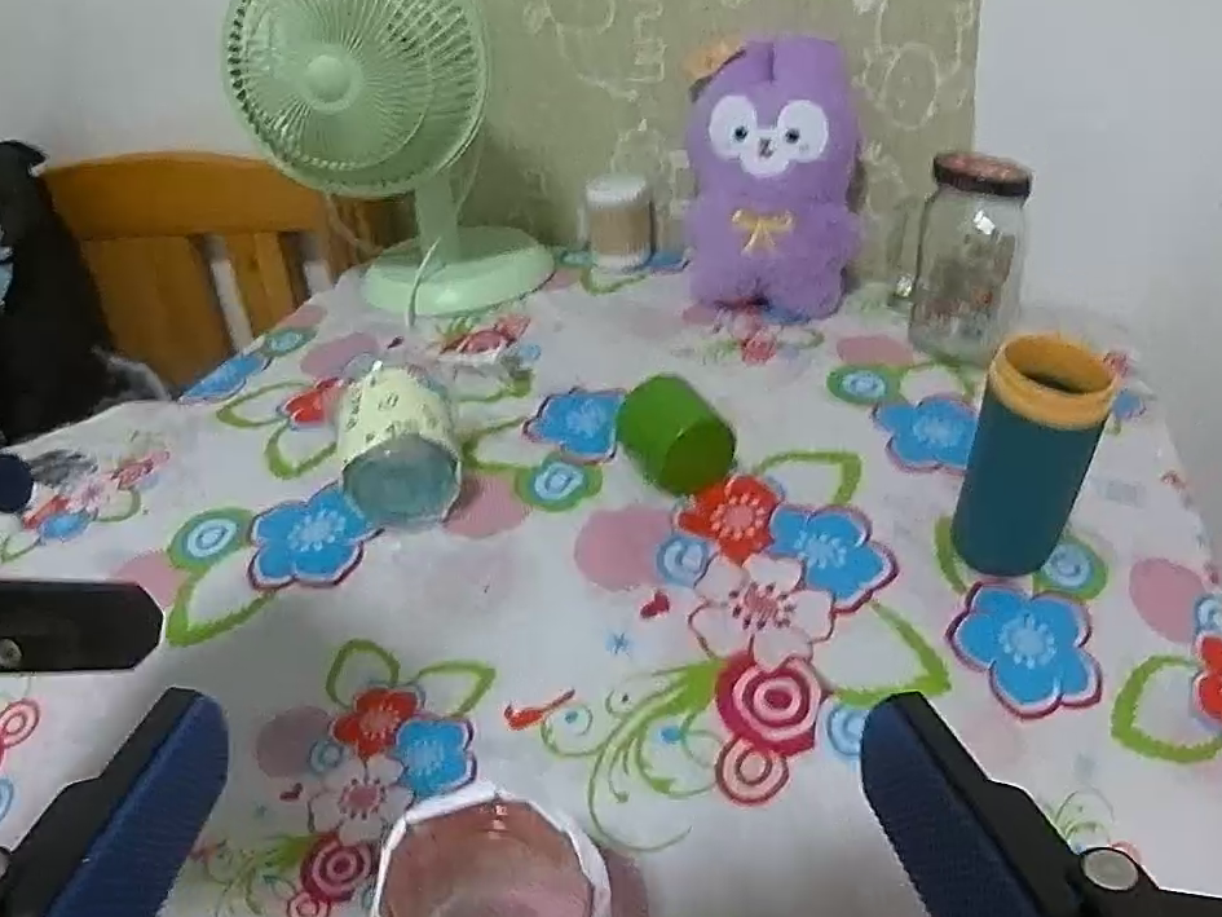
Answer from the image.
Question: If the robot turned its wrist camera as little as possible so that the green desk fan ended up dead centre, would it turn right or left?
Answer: left

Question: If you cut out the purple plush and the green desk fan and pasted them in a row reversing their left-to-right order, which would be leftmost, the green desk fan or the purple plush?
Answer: the purple plush

